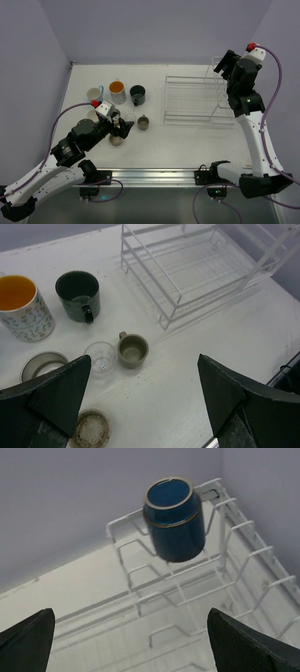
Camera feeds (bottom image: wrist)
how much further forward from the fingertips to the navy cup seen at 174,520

14.5 cm

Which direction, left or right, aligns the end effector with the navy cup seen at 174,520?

Right

